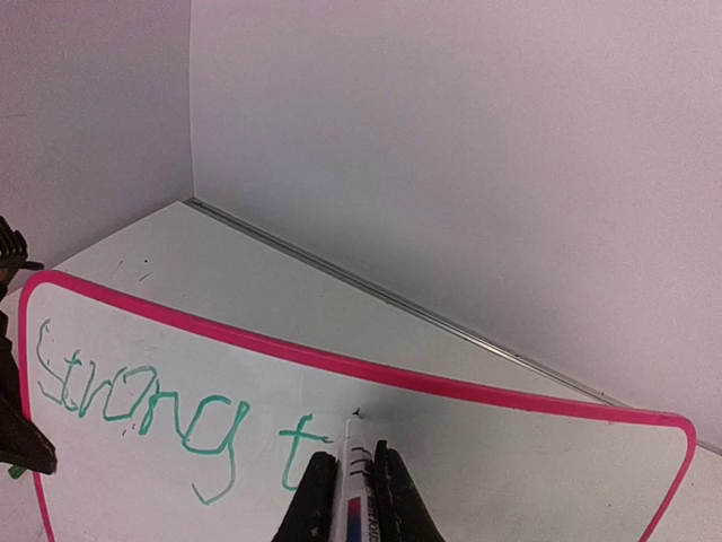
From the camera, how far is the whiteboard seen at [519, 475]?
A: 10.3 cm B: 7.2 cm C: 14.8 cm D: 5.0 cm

C

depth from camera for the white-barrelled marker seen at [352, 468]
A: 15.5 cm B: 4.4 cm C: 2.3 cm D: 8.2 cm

D

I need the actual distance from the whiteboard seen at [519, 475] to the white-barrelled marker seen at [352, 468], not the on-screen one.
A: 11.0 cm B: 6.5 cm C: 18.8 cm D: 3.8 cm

A

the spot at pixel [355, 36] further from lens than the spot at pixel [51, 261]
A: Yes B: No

B

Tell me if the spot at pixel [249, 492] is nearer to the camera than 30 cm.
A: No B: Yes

B

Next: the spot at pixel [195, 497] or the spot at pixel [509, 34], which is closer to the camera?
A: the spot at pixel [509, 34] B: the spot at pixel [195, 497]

B

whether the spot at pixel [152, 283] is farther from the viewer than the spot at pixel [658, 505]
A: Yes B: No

A

